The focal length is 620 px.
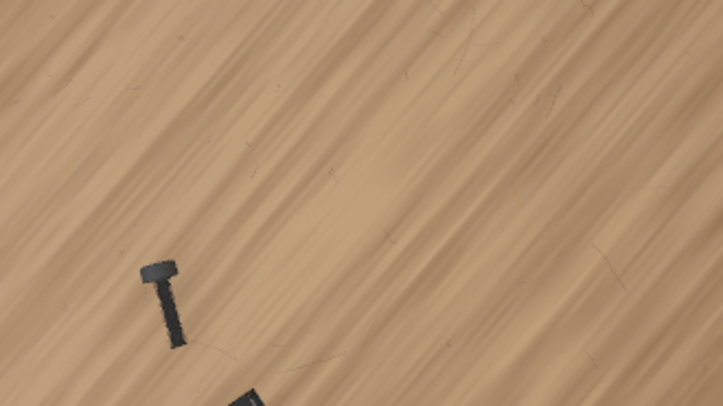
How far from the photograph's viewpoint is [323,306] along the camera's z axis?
8.35 inches

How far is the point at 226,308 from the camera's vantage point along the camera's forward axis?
21.5cm

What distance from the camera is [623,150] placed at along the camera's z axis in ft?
0.68

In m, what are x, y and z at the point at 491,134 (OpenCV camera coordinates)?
(0.045, -0.023, 0.212)

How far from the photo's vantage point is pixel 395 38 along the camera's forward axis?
0.710 feet

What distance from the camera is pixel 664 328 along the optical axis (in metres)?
0.20

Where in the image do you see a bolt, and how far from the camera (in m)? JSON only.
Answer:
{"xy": [165, 297], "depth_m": 0.208}

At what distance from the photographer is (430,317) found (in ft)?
0.69

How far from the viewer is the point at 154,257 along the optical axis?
0.714 feet

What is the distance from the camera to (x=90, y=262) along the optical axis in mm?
219
